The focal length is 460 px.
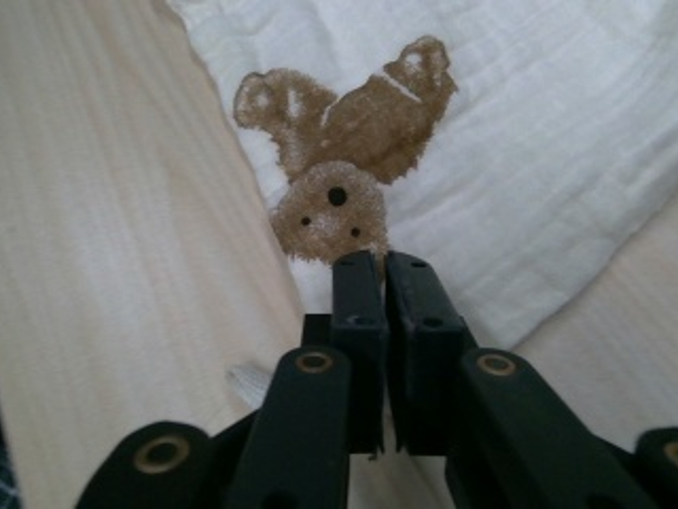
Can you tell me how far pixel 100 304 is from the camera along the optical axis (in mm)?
124

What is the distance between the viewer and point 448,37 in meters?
0.143

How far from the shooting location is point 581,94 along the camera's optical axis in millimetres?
131

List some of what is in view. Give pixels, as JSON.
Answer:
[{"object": "upside-down bear", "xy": [340, 160]}]

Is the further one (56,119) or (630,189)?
(56,119)

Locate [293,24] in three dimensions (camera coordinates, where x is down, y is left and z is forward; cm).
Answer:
(-7.6, 1.5, 15.2)

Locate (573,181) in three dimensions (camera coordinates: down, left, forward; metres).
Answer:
(-0.019, -0.061, 0.120)

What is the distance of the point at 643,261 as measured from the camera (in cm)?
11.2

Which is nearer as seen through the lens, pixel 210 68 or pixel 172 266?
pixel 172 266

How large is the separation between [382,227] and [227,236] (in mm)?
47

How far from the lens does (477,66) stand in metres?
0.137

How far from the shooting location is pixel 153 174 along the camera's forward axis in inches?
5.42

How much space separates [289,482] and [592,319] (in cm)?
8.9

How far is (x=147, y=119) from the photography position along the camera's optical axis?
0.146 meters

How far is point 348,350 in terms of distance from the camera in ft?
0.240

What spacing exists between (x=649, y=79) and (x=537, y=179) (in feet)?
0.150

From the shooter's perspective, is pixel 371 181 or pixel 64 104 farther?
pixel 64 104

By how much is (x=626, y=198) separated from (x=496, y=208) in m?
0.035
